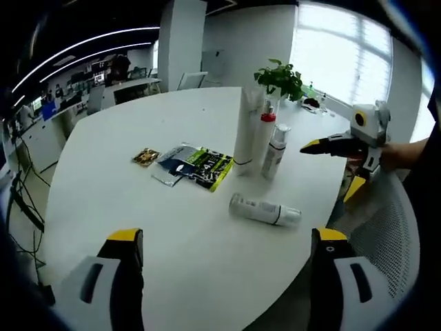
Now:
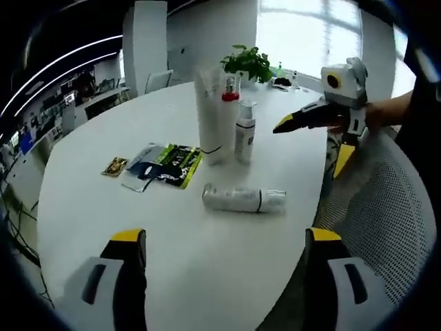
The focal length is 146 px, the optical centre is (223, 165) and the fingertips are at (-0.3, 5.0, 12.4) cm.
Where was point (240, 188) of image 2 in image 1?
[264, 201]
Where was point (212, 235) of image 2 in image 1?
[232, 238]
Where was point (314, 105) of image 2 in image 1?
[340, 136]
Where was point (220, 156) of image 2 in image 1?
[249, 168]
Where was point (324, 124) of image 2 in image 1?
[344, 155]
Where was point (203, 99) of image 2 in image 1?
[246, 118]
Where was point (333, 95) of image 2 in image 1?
[358, 131]
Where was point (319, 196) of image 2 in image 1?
[328, 218]
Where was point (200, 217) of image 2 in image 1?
[223, 221]
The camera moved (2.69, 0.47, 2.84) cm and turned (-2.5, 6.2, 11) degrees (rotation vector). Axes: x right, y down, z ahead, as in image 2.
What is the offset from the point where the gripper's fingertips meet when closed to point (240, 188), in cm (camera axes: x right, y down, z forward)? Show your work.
In image 1: (264, 201)
Lens distortion: too large to triangulate
Estimated depth ≈ 21.2 cm
Right of the camera = (x - centre x) * depth / focal length = (240 - 223) * 21.2 / 146 = 2.5 cm
Down from the camera = (y - centre y) * depth / focal length = (188 - 165) * 21.2 / 146 = 3.3 cm
Offset = (right, down, depth) - fingertips = (2.5, 3.3, 21.2) - (-0.3, 5.0, 12.4) = (2.8, -1.7, 8.8) cm
Between the fingers? no
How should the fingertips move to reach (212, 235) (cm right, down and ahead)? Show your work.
In image 1: (232, 238)
Lens distortion: too large to triangulate
Estimated depth ≈ 18.4 cm
Right of the camera ≈ -1.6 cm
Down from the camera ≈ 9.6 cm
Offset = (right, down, depth) - fingertips = (-1.6, 9.6, 18.4) - (-0.3, 5.0, 12.4) = (-1.3, 4.6, 6.0) cm
Between the fingers? no
